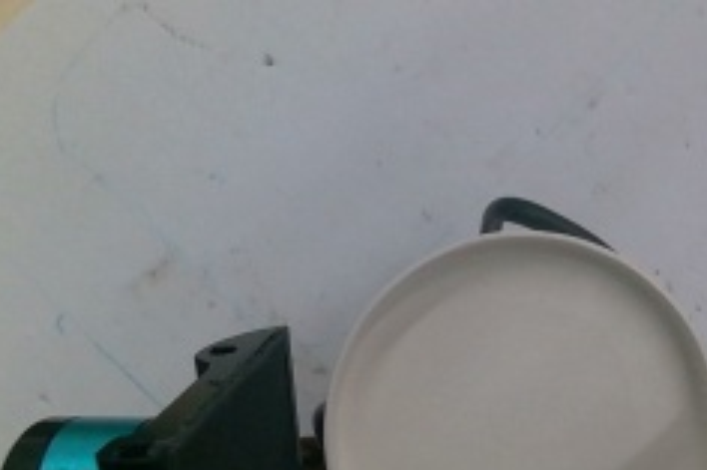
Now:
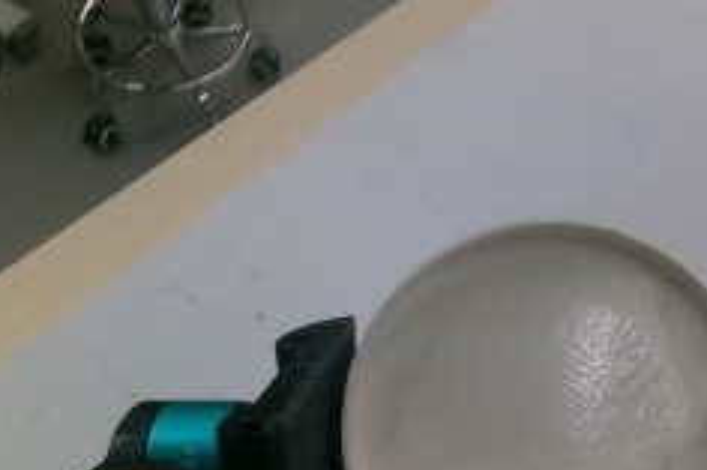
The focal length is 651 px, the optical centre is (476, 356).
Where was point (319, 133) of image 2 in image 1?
out of view
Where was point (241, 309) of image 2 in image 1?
[241, 47]
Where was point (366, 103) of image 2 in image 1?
out of view
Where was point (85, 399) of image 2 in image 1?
[33, 176]
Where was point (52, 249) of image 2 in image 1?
out of view
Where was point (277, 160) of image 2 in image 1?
out of view
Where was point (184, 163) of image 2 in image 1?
out of view
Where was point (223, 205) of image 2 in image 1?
out of view
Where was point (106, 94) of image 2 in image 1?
out of view
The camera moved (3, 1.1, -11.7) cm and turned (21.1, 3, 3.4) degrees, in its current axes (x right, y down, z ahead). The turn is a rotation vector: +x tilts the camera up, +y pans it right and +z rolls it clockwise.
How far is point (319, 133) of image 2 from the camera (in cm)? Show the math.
Same point in image 1: out of view, so can't triangulate
Depth ≈ 50.3 cm
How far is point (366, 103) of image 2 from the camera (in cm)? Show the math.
Same point in image 1: out of view, so can't triangulate
Depth ≈ 52.0 cm
